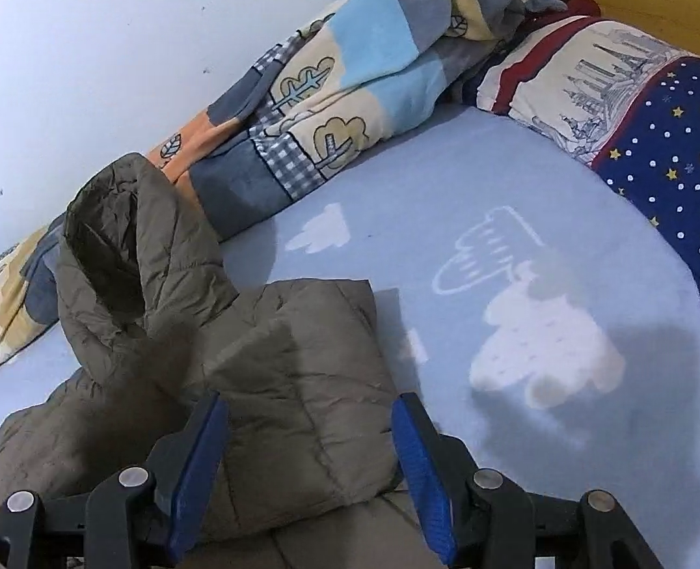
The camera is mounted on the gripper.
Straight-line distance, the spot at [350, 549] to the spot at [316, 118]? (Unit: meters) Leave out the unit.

0.536

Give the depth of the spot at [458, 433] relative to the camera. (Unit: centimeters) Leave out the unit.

26.5

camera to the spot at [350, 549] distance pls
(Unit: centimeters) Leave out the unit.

19.9

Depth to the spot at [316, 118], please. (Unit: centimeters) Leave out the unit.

55.4

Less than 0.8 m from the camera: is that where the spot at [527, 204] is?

Yes

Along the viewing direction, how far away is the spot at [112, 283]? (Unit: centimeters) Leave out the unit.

49.6

